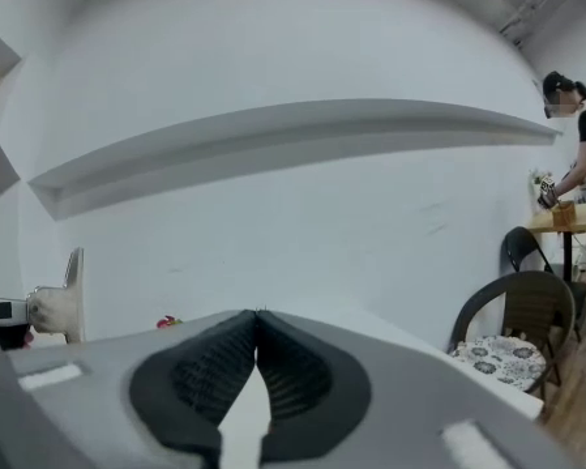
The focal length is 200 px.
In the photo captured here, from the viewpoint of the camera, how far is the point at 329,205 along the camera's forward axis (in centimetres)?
72.1

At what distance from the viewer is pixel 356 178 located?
2.456 ft

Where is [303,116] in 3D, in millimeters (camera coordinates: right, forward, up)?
(49, 640, 419)

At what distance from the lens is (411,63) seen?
2.195 ft

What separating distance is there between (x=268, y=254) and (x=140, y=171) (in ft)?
1.918

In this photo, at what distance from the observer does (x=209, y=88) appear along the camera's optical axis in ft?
1.622

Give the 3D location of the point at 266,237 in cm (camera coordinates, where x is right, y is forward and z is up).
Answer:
(-8.9, 67.4, -1.0)

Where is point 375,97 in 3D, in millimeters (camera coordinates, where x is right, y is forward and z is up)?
(315, 604, 480)

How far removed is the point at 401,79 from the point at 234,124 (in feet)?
2.344

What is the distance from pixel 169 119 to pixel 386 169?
32.94 inches

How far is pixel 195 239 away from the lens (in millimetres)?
626

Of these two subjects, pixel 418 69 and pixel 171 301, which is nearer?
pixel 171 301

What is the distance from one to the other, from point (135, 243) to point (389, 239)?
3.176 ft

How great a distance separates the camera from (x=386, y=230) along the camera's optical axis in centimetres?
76.4

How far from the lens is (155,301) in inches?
23.25

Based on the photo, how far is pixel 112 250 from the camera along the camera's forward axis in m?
0.561

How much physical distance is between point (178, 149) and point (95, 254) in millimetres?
537

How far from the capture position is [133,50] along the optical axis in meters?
0.436

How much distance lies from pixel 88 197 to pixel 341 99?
1055mm

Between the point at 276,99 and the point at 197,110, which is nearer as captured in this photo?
the point at 197,110

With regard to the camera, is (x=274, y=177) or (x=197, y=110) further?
(x=274, y=177)
